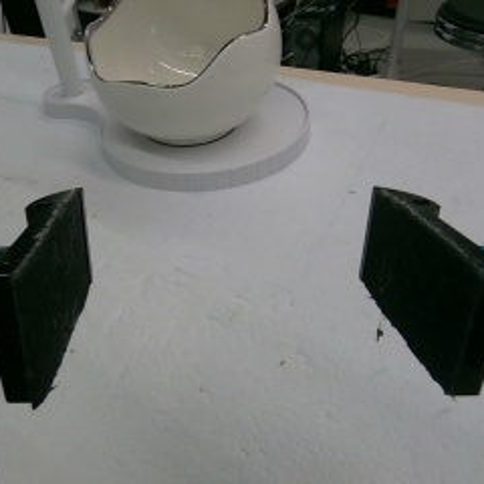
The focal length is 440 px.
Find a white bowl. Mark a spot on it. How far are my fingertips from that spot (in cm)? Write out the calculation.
Where the fingertips would meet: pixel (225, 267), depth ≈ 11.2 cm
White bowl: pixel (184, 55), depth ≈ 34.6 cm
Ahead = object depth − fingertip depth = 34.6 − 11.2 = 23.4 cm
Right of the fingertips ≈ -1.4 cm
Down from the fingertips ≈ -15.4 cm
Total distance = √(ahead² + right² + down²) = √(23.4² + (-1.4)² + (-15.4)²) = 28.0 cm
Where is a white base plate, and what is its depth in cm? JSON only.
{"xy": [224, 164], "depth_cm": 29.9}
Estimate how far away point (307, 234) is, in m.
0.258
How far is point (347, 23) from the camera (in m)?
1.850
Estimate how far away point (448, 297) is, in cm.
8.1
